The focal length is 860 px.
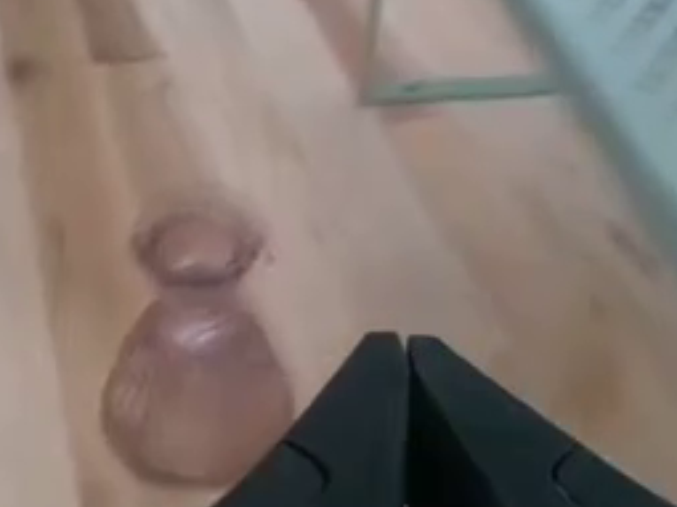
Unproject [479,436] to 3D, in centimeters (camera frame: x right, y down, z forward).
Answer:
(1.2, 1.6, 7.6)

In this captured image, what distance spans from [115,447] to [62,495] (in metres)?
0.024

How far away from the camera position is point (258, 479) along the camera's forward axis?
0.069 meters

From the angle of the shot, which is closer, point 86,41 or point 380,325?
point 380,325

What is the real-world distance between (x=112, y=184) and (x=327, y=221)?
0.101 m

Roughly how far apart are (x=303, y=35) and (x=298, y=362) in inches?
9.25

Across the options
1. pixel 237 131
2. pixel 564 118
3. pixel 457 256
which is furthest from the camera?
pixel 564 118

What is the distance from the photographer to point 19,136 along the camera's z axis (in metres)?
0.417

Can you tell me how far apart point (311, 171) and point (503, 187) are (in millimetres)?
94

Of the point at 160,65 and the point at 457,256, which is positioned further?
the point at 160,65

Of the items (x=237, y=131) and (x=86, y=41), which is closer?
(x=237, y=131)

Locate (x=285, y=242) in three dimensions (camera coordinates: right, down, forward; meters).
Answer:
(-0.024, -0.005, 0.386)

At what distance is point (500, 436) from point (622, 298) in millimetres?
327

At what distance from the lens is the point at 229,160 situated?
42.1cm

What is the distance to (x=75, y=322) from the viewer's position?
343 millimetres

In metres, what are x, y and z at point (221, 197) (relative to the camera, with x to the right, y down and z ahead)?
(-0.055, -0.026, 0.402)

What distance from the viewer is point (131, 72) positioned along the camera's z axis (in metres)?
0.462

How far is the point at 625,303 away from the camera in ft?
1.252

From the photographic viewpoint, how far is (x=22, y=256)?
14.35 inches

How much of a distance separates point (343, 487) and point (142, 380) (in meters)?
0.271

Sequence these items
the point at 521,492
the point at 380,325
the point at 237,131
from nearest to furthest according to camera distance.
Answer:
the point at 521,492 → the point at 380,325 → the point at 237,131

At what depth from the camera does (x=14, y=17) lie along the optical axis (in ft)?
1.596

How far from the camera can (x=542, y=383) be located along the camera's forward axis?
348 mm
